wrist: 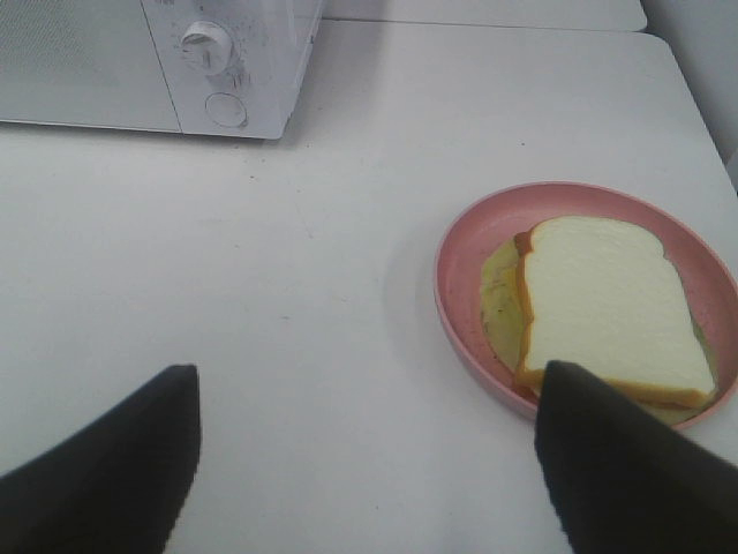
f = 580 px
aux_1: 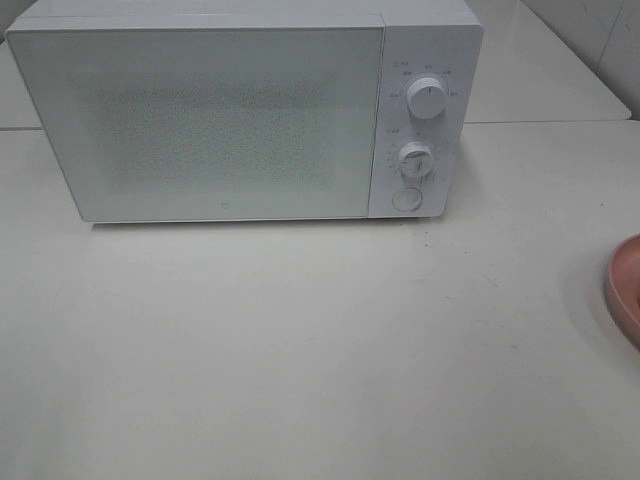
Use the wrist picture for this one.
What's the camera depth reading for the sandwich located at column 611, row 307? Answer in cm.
36.3 cm
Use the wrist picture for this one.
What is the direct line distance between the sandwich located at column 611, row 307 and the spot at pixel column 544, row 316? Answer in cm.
4.3 cm
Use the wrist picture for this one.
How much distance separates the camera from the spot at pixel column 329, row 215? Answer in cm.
48.6 cm
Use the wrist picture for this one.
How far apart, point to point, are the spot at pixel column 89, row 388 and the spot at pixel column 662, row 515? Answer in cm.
38.3 cm
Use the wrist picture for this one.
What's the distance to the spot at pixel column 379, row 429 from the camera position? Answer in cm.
36.3 cm
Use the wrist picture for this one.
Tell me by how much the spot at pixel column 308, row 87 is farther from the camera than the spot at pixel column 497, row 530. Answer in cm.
28.1 cm
